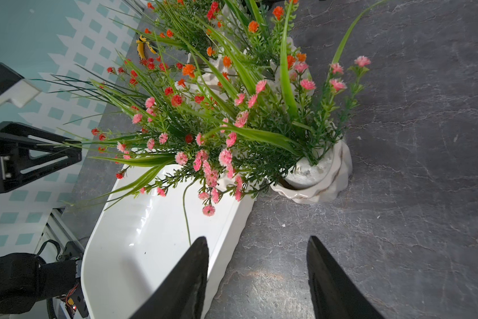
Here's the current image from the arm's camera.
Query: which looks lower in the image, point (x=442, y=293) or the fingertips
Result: Point (x=442, y=293)
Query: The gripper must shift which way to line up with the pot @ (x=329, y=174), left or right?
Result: right
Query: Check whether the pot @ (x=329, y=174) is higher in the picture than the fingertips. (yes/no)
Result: Yes
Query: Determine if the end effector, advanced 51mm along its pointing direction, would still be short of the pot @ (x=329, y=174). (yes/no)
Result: Yes
